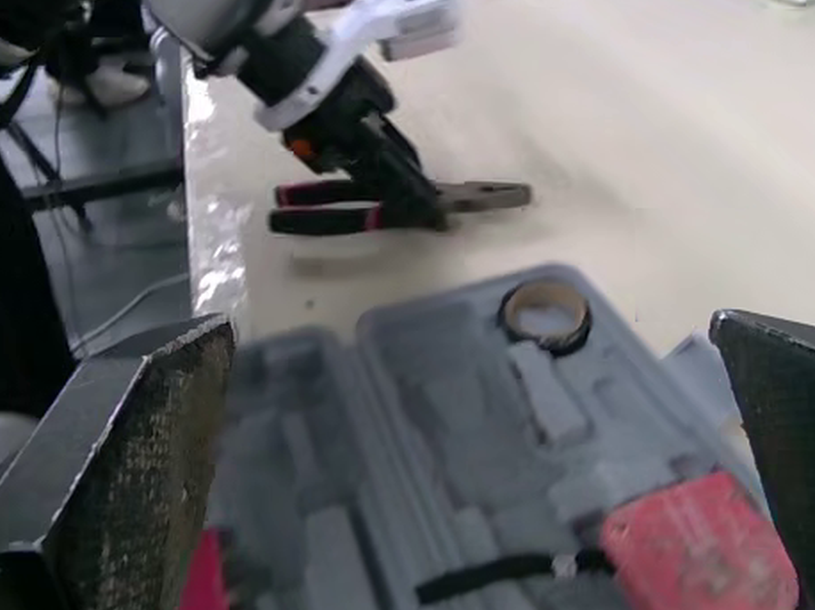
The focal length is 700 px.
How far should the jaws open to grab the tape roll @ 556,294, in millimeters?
44
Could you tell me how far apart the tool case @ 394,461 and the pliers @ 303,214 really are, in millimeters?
175
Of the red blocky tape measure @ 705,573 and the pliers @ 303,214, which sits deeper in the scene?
pliers
